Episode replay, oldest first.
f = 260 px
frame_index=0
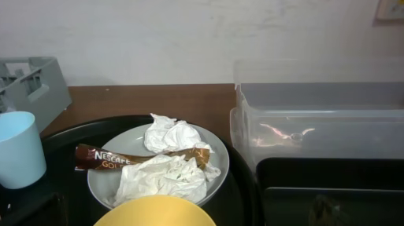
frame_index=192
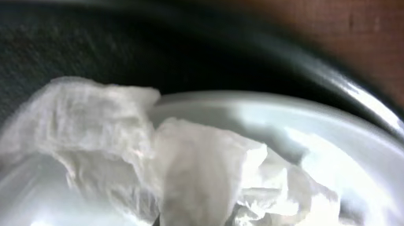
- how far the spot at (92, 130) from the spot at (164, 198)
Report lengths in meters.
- 0.033m
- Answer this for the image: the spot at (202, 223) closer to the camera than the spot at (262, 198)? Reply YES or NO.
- YES
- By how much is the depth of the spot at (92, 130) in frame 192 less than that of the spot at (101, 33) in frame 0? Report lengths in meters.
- 0.494m
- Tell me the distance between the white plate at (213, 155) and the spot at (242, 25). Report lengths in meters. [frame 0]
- 0.317m
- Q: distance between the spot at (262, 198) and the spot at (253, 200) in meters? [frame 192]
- 0.004m
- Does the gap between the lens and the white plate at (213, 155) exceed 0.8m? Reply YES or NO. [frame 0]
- NO
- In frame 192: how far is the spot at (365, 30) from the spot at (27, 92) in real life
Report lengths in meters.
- 0.108m
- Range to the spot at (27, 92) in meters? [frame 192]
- 0.080m
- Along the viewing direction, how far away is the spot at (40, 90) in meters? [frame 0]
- 0.467m
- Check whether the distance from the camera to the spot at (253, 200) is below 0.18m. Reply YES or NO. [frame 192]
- YES
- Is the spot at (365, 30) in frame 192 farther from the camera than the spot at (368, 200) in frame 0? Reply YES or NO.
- NO
